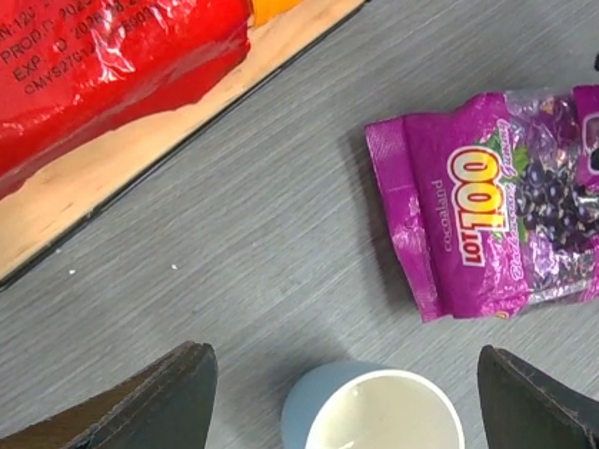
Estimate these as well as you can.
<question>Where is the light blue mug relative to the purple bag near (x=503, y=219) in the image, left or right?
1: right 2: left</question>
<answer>2</answer>
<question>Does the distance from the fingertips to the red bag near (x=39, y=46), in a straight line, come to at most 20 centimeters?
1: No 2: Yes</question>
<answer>2</answer>
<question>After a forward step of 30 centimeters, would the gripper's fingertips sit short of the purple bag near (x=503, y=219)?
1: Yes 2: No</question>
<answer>2</answer>
